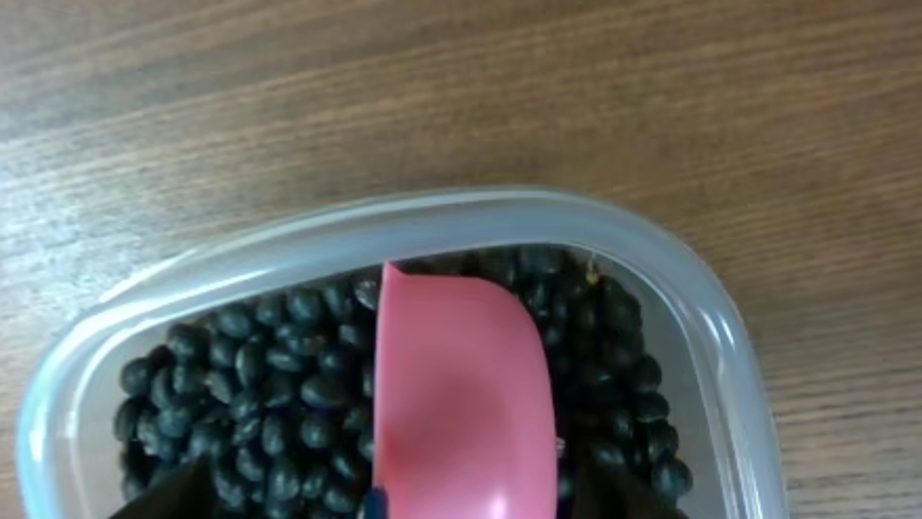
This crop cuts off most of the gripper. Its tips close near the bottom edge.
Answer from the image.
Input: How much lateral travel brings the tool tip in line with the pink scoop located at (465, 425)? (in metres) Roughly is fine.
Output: About 0.01 metres right, I think.
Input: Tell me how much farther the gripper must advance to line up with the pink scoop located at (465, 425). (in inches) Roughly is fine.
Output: About 1 inch along the axis.
